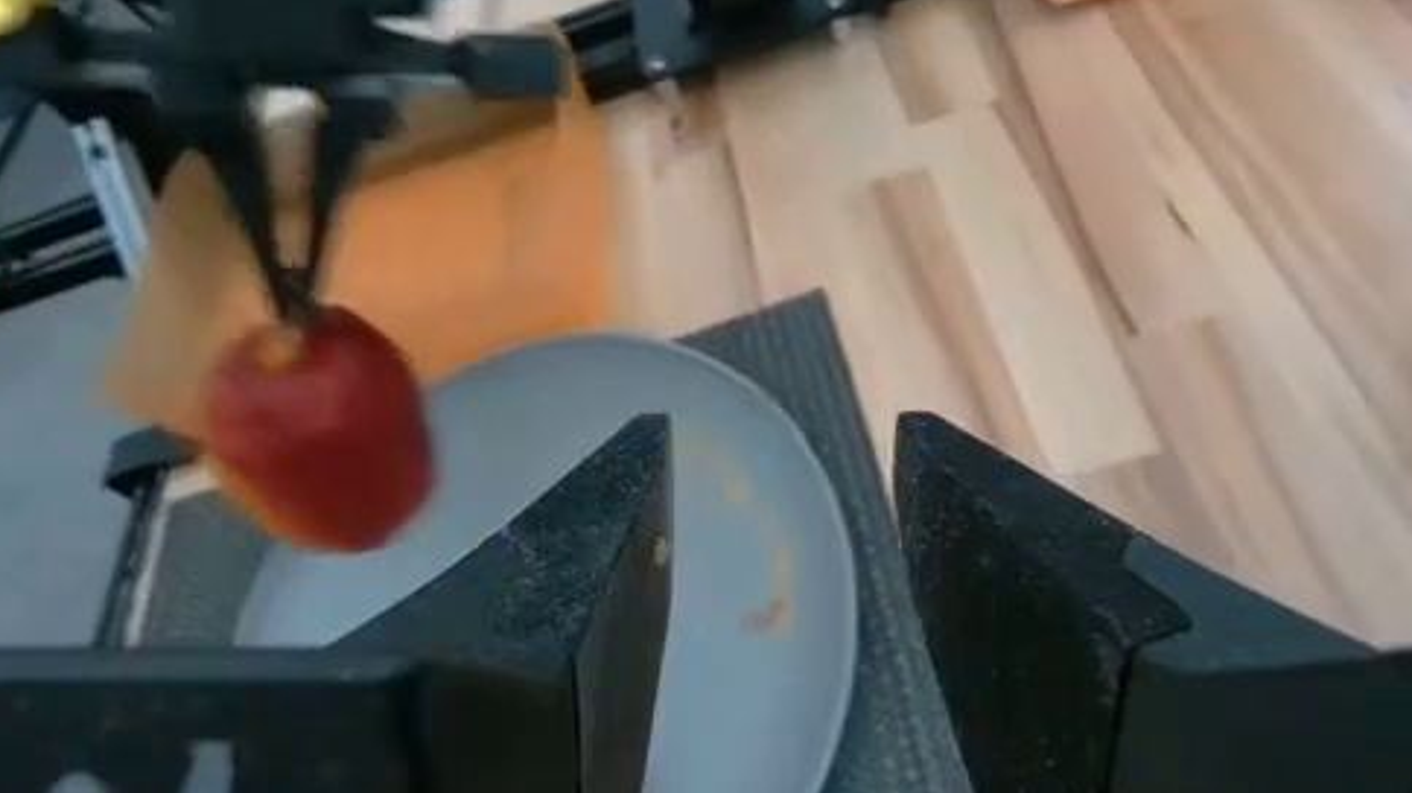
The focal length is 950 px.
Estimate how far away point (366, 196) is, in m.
0.58
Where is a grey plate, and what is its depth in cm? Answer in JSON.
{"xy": [532, 406], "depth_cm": 44.5}
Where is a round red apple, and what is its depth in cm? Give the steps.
Location: (319, 444)
Edges: (297, 324), (336, 548)
Span in the image = √((336 - 297)² + (548 - 324)²) = 227 px
Actual span ≈ 8.2 cm
Depth = focal length × actual span / span in the image = 950 × 8.2 / 227 = 34.3 cm
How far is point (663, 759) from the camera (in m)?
0.34
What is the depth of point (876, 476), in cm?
38.1
